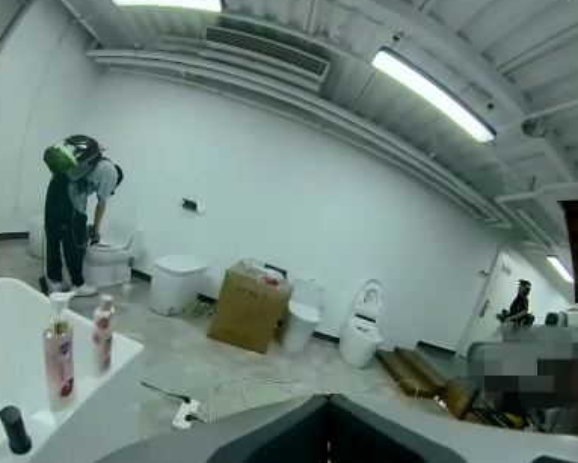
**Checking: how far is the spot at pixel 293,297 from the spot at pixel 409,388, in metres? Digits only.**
1.69

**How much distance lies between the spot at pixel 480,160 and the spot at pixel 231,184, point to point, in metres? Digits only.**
2.99

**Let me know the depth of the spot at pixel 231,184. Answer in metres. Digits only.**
2.75

